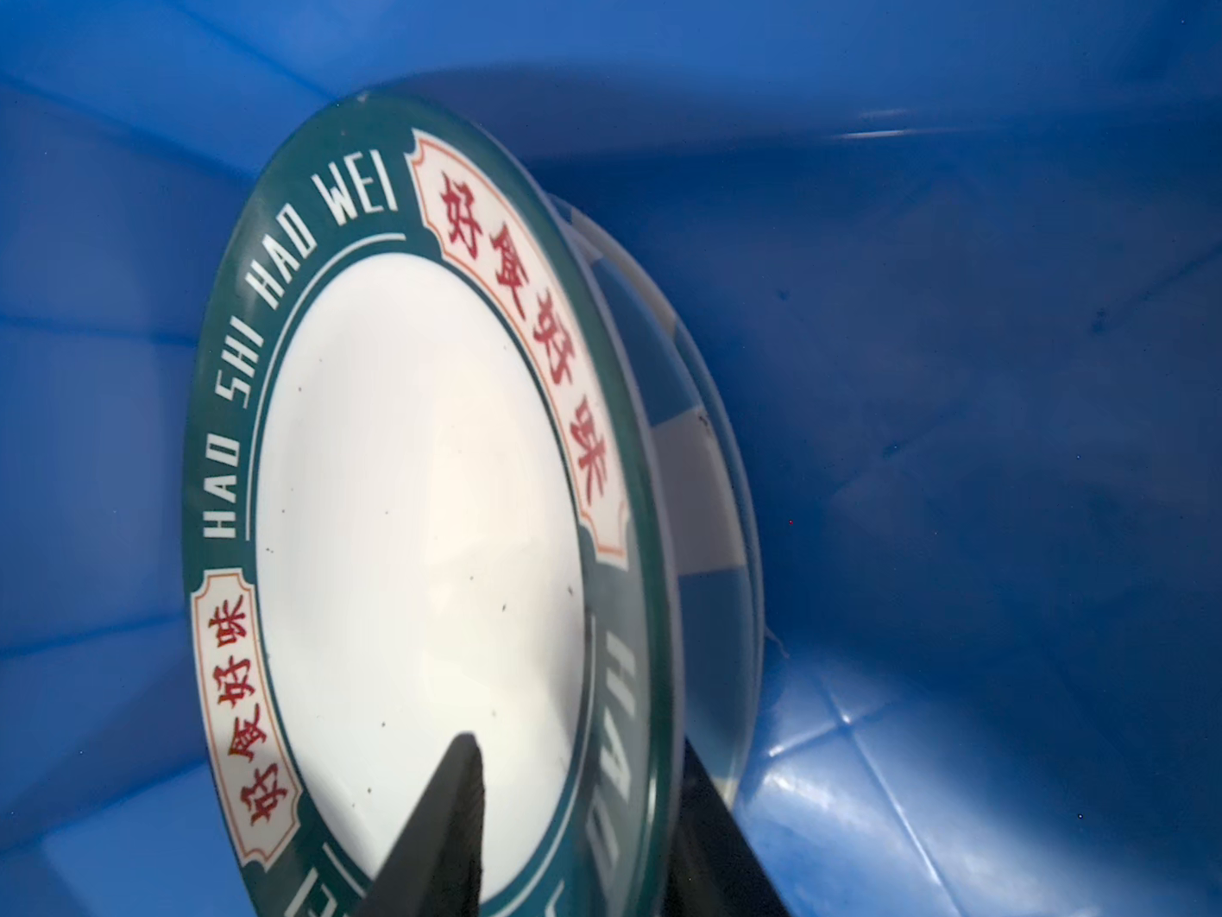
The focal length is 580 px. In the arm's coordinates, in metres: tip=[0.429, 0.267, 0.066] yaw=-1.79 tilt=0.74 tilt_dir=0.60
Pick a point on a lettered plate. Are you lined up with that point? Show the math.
Lettered plate: at (430, 570)
Going straight down, the gripper lands at: (560, 764)
Gap right in the picture ≈ -0.052 m
Gap up in the picture ≈ 0.019 m
Picture right, in the arm's axes = (cos(yaw), sin(yaw)) = (cos(-1.79), sin(-1.79)) = (-0.217, -0.976)
Picture up, in the arm's axes = (-sin(yaw), cos(yaw)) = (0.976, -0.217)
Move = gap right · picture right + gap up · picture up = -0.052 · (-0.217, -0.976) + 0.019 · (0.976, -0.217) = (0.030, 0.047) m
New position = tip + move = (0.429, 0.267) + (0.030, 0.047) = (0.459, 0.314) m
Length of the move = √(0.030² + 0.047²) = 0.056 m
Lined up (within 0.02 m)? 0.056 ≥ 0.02, so no
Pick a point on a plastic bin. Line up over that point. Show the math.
Plastic bin: at (1010, 192)
Going straight down, the gripper lands at: (560, 764)
Gap right in the picture ≈ 0.063 m
Gap up in the picture ≈ 0.089 m
Picture right, in the arm's axes = (cos(yaw), sin(yaw)) = (cos(-1.79), sin(-1.79)) = (-0.217, -0.976)
Picture up, in the arm's axes = (-sin(yaw), cos(yaw)) = (0.976, -0.217)
Move = gap right · picture right + gap up · picture up = 0.063 · (-0.217, -0.976) + 0.089 · (0.976, -0.217) = (0.073, -0.081) m
New position = tip + move = (0.429, 0.267) + (0.073, -0.081) = (0.502, 0.186) m
Length of the move = √(0.073² + (-0.081)²) = 0.109 m
Lined up already (within 0.02 m)? 0.109 ≥ 0.02, so no
